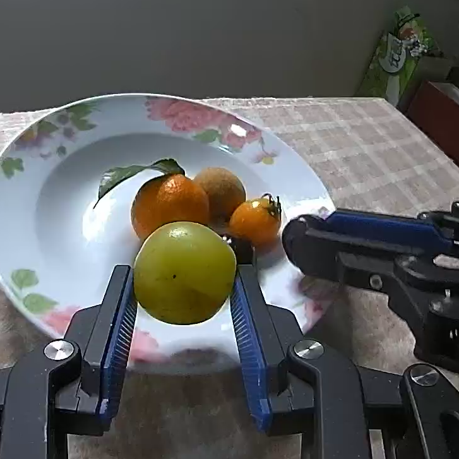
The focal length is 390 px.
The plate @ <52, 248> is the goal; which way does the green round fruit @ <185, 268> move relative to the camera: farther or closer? farther
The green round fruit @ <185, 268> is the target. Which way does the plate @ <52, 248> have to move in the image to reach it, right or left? right
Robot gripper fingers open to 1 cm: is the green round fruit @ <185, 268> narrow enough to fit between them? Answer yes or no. no
